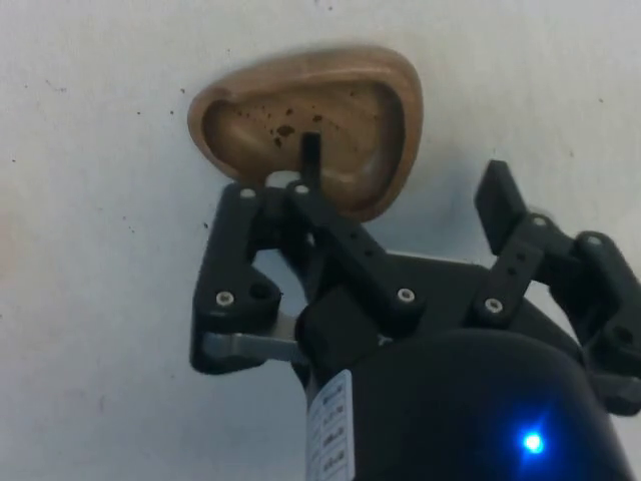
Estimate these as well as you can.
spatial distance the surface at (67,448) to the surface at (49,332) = 0.102 meters
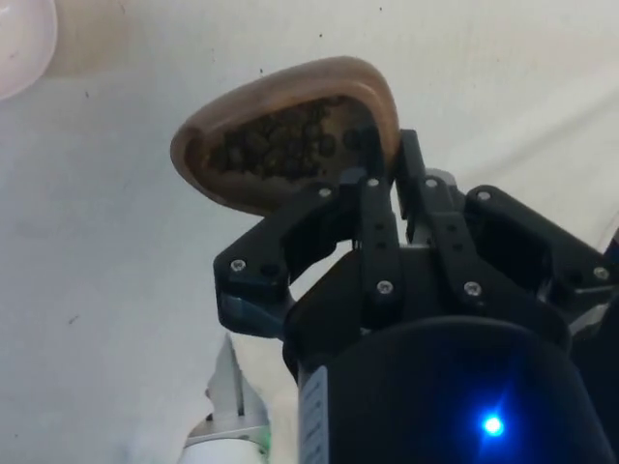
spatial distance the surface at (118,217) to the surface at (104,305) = 0.114 meters
